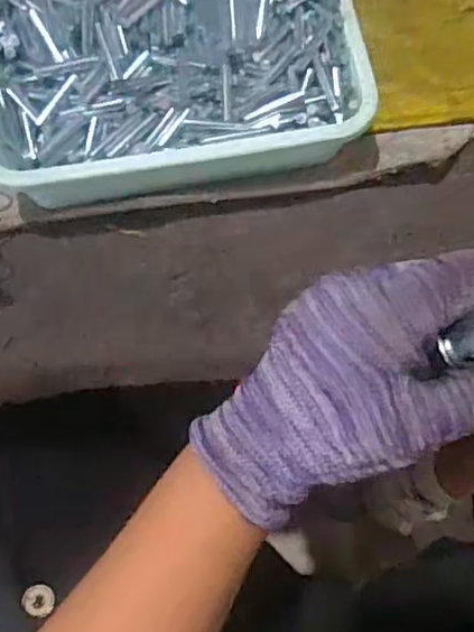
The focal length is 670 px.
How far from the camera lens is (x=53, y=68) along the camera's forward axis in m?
0.29

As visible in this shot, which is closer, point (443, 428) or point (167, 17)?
point (443, 428)

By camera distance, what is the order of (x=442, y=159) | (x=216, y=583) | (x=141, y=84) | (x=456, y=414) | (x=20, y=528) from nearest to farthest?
(x=456, y=414)
(x=216, y=583)
(x=141, y=84)
(x=442, y=159)
(x=20, y=528)

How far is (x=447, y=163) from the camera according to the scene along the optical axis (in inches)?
12.76

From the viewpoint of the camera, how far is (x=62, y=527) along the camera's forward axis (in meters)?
0.40

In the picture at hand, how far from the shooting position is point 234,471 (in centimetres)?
25.3

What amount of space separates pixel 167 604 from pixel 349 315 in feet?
0.42

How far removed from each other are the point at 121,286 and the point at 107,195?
0.145ft

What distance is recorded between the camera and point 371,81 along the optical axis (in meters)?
0.29

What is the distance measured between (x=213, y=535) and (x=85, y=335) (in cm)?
10.5

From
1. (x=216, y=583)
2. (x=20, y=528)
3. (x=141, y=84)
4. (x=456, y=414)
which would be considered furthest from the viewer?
(x=20, y=528)

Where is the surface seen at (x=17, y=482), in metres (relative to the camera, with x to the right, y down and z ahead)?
(-0.123, 0.093, 0.386)

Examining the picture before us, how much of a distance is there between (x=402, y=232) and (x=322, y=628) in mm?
253

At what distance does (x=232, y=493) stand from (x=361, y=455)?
51 millimetres

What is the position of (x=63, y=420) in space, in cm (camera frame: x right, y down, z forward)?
(-10.2, 6.2, 40.3)

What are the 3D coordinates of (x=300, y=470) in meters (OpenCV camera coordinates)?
(0.024, 0.058, 0.254)

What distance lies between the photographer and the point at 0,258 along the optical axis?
307mm

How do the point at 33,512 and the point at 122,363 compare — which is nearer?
the point at 122,363

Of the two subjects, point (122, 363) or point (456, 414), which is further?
point (122, 363)

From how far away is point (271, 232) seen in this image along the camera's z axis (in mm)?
313

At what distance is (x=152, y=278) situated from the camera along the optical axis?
1.011 ft

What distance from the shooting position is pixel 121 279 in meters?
0.31

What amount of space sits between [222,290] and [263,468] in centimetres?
8.8
